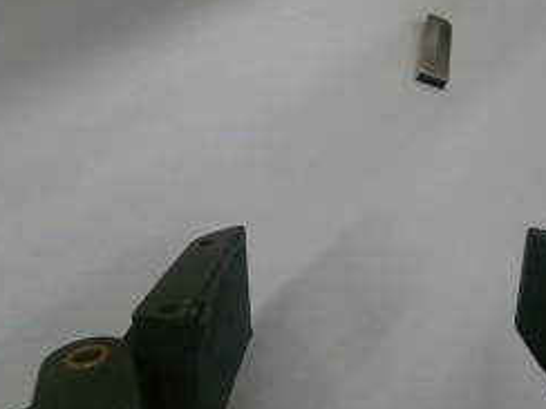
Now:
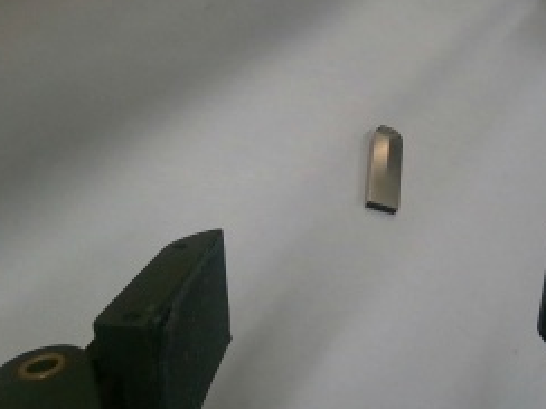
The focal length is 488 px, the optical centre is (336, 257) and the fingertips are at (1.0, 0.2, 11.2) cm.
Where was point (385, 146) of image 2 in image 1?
[436, 30]
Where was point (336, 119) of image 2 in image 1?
[390, 7]
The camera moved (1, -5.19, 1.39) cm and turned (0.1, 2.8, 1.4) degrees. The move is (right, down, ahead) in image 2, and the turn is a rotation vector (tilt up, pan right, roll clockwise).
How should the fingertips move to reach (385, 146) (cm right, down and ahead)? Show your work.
Same point in image 1: (436, 30)
Lens distortion: small
With the camera's turn undone = (436, 30) rotated by (-0.1, -2.8, -1.4) degrees = (406, 31)
Parallax in y = 31 − 146 = -115 px
Pixels from centre = 31 − 257 = -226 px
Depth = (focal length × move down − pixels from centre × move ahead) ÷ parallax = (488 × (-5.19) − (-226) × 1.39) ÷ (-115) = (-2532.72 − (-314.14)) ÷ (-115) = -2218.58 ÷ (-115) = 19.3 cm
Right of the camera = (x − centre x) × depth ÷ focal length = (385 − 336) × 19.3 ÷ 488 = 1.9 cm
Down from the camera = (y − centre y) × depth ÷ focal length = (146 − 257) × 19.3 ÷ 488 = -4.4 cm
Offset = (right, down, depth) − fingertips = (1.9, -4.4, 19.3) − (1.0, 0.2, 11.2) = (0.9, -4.6, 8.1) cm
Would closing now pinch that exact spot? no
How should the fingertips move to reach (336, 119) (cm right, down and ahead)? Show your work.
Same point in image 1: (390, 7)
Lens distortion: small
With the camera's turn undone = (390, 7) rotated by (-0.1, -2.8, -1.4) degrees = (360, 8)
Parallax in y = 8 − 119 = -111 px
Pixels from centre = 8 − 257 = -249 px
Depth = (focal length × move down − pixels from centre × move ahead) ÷ parallax = (488 × (-5.19) − (-249) × 1.39) ÷ (-111) = (-2532.72 − (-346.11)) ÷ (-111) = -2186.61 ÷ (-111) = 19.7 cm
Right of the camera = (x − centre x) × depth ÷ focal length = (336 − 336) × 19.7 ÷ 488 = 0.0 cm
Down from the camera = (y − centre y) × depth ÷ focal length = (119 − 257) × 19.7 ÷ 488 = -5.6 cm
Offset = (right, down, depth) − fingertips = (0.0, -5.6, 19.7) − (1.0, 0.2, 11.2) = (-1.0, -5.8, 8.5) cm
Would closing now pinch that exact spot? no
